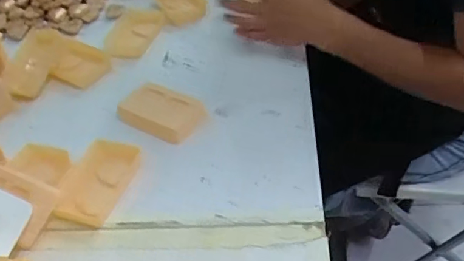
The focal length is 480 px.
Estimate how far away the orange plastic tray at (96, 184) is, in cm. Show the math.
Edge pixels: (122, 143), (72, 221)
True size ≈ 10.1 cm
Size in the image = √((122 - 72)² + (221 - 143)²) = 93 px
Depth = focal length · true size / size in the image = 480 · 10.1 / 93 = 52.1 cm
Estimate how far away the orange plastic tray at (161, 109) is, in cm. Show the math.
Edge pixels: (126, 97), (195, 128)
True size ≈ 9.5 cm
Size in the image = √((195 - 126)² + (128 - 97)²) = 76 px
Depth = focal length · true size / size in the image = 480 · 9.5 / 76 = 60.0 cm
